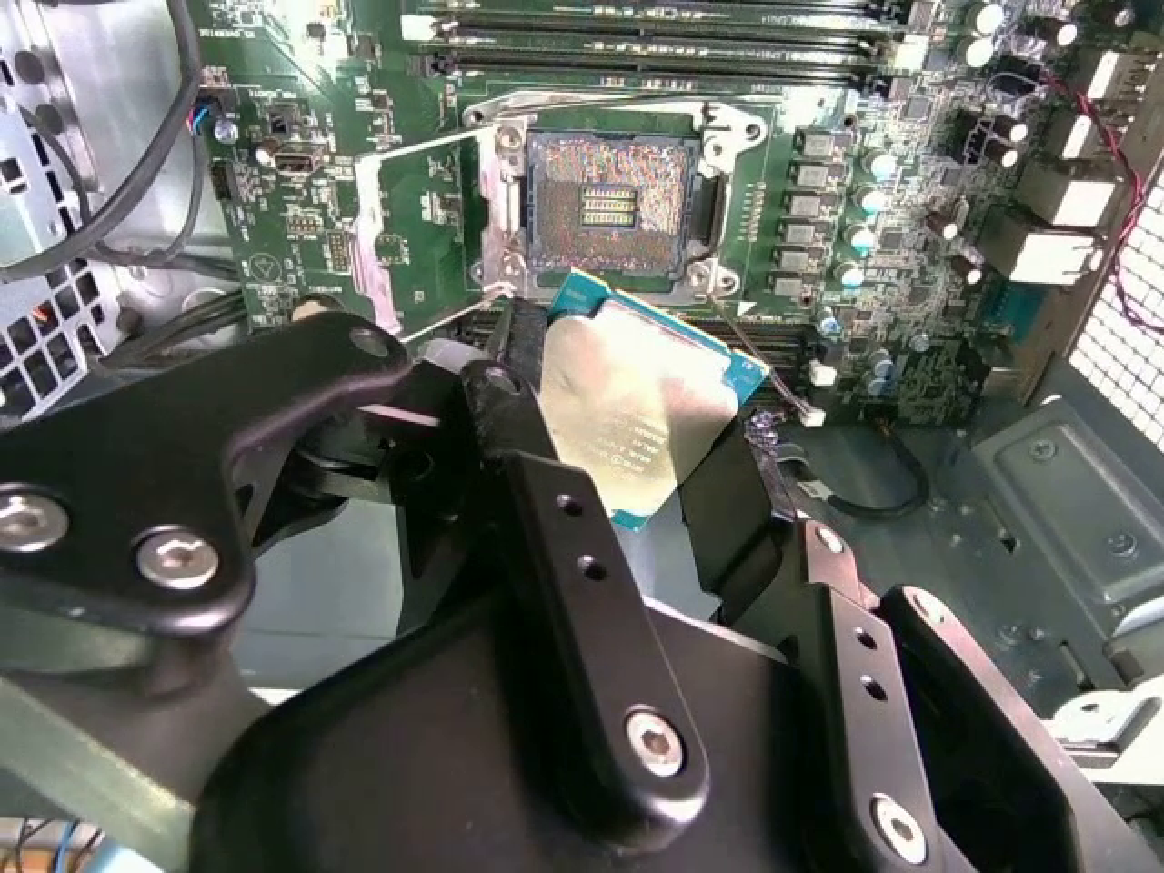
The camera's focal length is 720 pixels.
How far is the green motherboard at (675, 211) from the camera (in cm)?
26.4
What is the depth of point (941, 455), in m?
0.294
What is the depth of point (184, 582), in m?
0.061
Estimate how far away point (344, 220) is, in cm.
26.7
